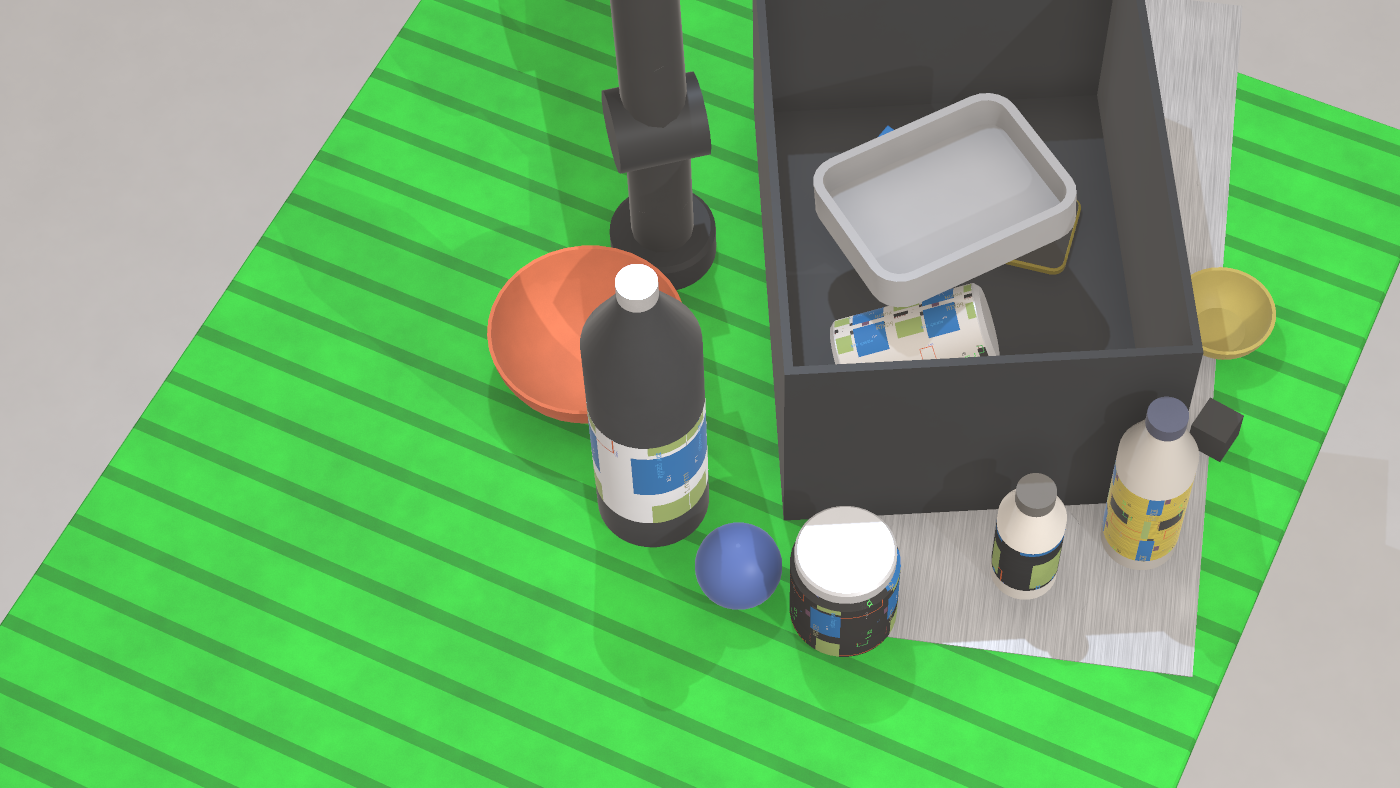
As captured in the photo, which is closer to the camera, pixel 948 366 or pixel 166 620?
pixel 948 366

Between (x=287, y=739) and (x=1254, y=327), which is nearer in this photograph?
(x=287, y=739)

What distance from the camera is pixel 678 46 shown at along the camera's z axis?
207.1cm

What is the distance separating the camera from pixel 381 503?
7.187 ft

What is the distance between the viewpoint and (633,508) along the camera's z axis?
6.935 feet

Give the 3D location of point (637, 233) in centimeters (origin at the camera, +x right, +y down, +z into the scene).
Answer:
(-5.1, -13.0, 225.8)

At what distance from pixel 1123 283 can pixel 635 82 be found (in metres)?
0.461

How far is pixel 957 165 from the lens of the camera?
2219mm

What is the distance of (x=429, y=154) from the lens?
7.752 ft

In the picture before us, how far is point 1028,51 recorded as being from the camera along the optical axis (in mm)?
2317

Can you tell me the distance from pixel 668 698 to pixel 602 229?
1.418 feet

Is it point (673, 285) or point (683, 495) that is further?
point (673, 285)

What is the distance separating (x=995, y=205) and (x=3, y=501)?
1289mm

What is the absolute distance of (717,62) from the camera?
94.72 inches

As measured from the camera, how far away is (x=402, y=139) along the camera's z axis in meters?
2.371

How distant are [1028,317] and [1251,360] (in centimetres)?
18.2

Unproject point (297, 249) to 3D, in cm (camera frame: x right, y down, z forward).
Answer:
(-33.6, -12.0, 231.6)
